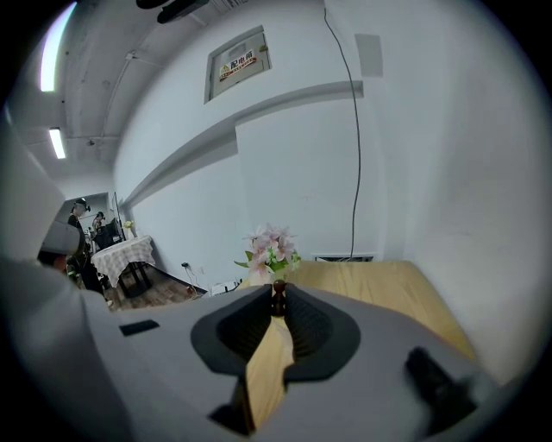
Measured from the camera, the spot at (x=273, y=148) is 58.9 centimetres away.
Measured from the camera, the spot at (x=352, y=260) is 57.2 centimetres away.
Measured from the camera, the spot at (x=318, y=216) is 59.1 centimetres away.
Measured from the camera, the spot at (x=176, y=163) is 104.8 centimetres away.
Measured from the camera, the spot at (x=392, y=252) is 46.4 centimetres away.
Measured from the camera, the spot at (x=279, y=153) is 58.4 centimetres away.
